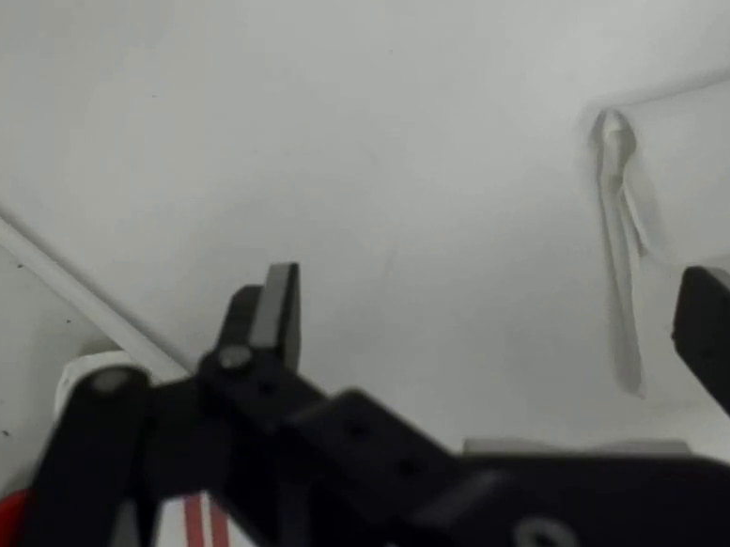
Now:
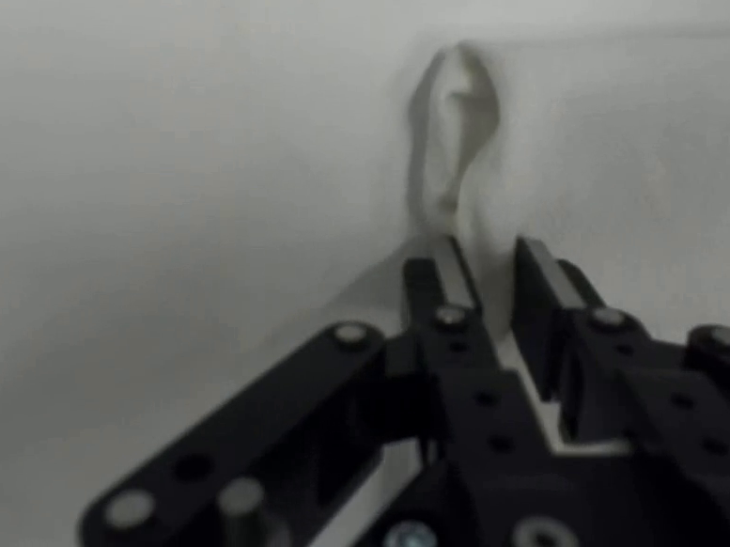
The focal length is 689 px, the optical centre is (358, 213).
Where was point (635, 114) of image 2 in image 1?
[704, 128]
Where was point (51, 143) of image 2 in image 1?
[450, 191]
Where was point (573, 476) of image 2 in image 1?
on the gripper
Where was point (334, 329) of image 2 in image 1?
on the gripper
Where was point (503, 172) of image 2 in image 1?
[643, 168]
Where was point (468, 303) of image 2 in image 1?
on the gripper
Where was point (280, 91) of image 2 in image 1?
[537, 150]
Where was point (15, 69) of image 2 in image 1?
[431, 165]
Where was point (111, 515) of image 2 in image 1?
on the gripper
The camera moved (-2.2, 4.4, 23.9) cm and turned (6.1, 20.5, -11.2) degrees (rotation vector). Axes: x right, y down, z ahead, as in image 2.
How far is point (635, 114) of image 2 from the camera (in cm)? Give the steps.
In image 1: (704, 128)
Lens distortion: small
With the camera's turn undone = (704, 128) rotated by (-6.1, -20.5, 11.2) degrees = (435, 246)
Disparity in x = 435 − 635 = -200 px
Pixels from centre = 435 − 358 = 77 px
Depth = (focal length × move right − pixels from centre × move ahead) / disparity = (689 × (-2.2) − 77 × 23.9) / (-200) = (-1515.8 − 1840.3) / (-200) = -3356.1 / (-200) = 16.8 cm
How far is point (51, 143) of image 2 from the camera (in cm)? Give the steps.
In image 1: (450, 191)
Lens distortion: small
With the camera's turn undone = (450, 191) rotated by (-6.1, -20.5, 11.2) degrees = (197, 259)
Disparity in x = 197 − 51 = 146 px
Pixels from centre = 197 − 358 = -161 px
Depth = (focal length × move right − pixels from centre × move ahead) / disparity = (689 × (-2.2) − (-161) × 23.9) / 146 = (-1515.8 − (-3847.9)) / 146 = 2332.1 / 146 = 16.0 cm
